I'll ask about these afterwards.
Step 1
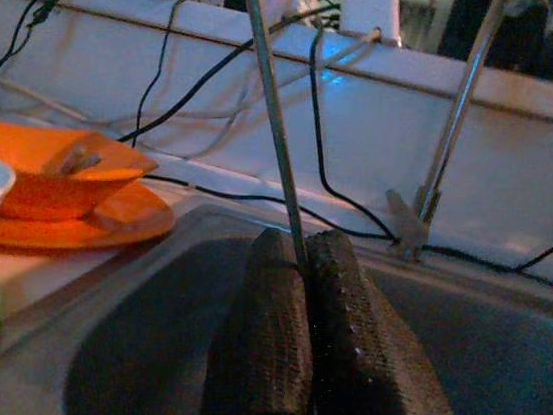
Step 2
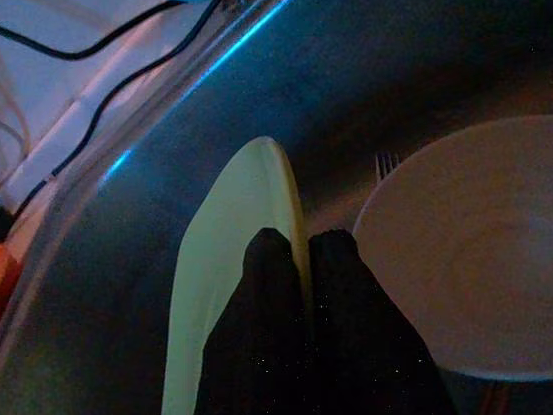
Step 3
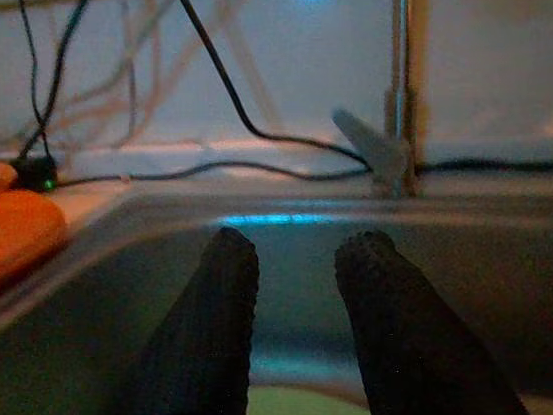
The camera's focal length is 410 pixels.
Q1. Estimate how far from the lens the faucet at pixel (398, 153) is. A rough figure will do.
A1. About 32 centimetres.

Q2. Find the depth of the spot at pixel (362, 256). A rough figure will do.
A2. About 9 centimetres.

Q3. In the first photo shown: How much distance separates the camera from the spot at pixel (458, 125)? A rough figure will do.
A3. About 45 centimetres.

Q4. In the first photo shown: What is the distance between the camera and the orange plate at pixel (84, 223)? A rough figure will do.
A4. About 36 centimetres.

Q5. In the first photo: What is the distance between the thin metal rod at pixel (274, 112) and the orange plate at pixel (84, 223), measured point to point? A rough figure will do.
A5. About 34 centimetres.

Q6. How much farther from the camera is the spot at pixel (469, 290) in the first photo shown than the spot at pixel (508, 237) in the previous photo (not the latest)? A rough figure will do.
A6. 20 centimetres.

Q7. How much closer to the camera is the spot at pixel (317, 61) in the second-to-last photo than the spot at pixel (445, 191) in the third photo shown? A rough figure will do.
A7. 7 centimetres.

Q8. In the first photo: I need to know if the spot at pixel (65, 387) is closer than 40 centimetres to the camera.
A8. Yes.

